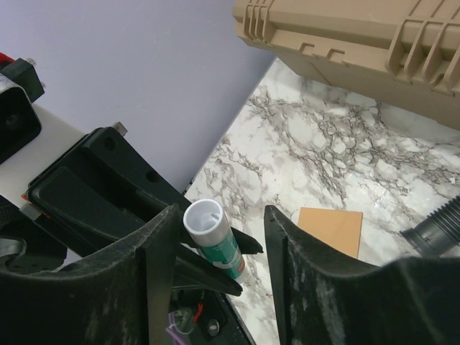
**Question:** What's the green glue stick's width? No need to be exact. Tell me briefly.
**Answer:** About 2 cm across.

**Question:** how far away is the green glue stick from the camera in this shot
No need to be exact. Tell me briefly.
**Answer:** Around 15 cm.

